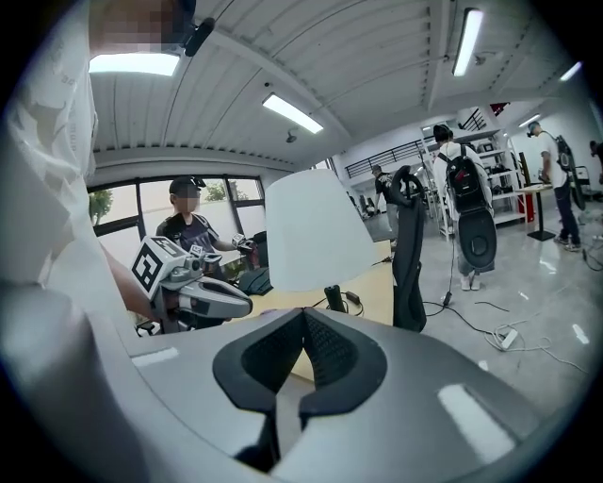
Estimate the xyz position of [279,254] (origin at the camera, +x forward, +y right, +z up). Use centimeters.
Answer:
(21.0, -3.5, -2.4)

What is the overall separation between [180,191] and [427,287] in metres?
2.417

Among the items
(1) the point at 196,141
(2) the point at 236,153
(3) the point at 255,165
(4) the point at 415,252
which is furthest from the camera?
(3) the point at 255,165

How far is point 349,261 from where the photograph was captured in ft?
0.591

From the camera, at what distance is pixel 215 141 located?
6.483 feet

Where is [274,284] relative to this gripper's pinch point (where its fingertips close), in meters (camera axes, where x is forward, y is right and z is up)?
(0.114, -0.039, -0.021)

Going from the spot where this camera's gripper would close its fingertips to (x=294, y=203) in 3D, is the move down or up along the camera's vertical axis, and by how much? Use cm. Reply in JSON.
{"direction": "up", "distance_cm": 10.3}

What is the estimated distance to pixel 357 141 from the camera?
297.2 cm

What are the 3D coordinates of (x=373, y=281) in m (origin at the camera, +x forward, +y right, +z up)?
(0.499, 0.269, -0.165)

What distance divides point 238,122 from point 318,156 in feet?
7.890

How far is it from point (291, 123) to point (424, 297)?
10.763 ft

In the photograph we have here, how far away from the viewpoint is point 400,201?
45.5 cm

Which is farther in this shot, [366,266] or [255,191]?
[255,191]

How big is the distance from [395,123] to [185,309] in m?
4.212

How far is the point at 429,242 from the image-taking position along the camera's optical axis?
228.4 cm

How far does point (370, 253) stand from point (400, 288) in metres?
0.425

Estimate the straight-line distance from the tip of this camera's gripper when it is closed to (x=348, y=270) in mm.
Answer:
97

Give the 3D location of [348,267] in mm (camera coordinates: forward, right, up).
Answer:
(178, 58, -38)

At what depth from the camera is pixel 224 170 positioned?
2561mm

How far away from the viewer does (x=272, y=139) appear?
2.541 m

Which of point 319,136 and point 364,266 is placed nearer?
point 364,266

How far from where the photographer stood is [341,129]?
243.6cm

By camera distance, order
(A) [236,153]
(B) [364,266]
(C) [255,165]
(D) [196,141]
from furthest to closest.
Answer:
(C) [255,165] > (A) [236,153] > (D) [196,141] > (B) [364,266]

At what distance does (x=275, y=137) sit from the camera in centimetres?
250.7

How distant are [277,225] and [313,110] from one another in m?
2.747

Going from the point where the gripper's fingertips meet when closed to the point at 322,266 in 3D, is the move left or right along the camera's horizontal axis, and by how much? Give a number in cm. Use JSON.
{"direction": "right", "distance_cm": 3.2}

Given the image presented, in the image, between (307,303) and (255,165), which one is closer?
(307,303)
